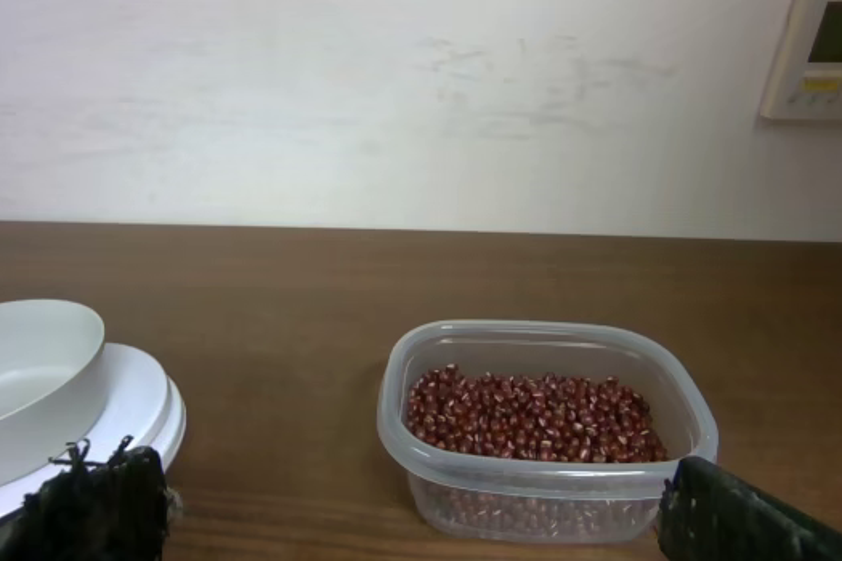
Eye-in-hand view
**Question:** Hey, is the bowl @ (x=7, y=387) within 600 mm of your fingertips right now?
**Answer:** yes

